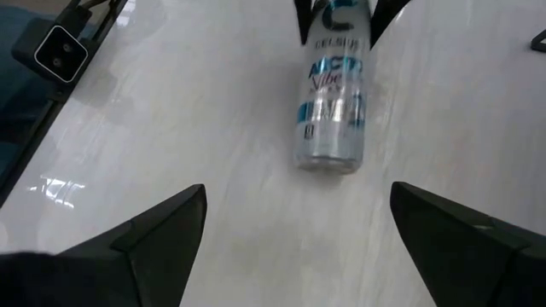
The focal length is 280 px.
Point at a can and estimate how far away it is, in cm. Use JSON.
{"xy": [328, 150], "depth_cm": 20.2}
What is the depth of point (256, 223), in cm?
25.4
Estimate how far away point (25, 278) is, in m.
0.036
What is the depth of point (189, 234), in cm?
8.8
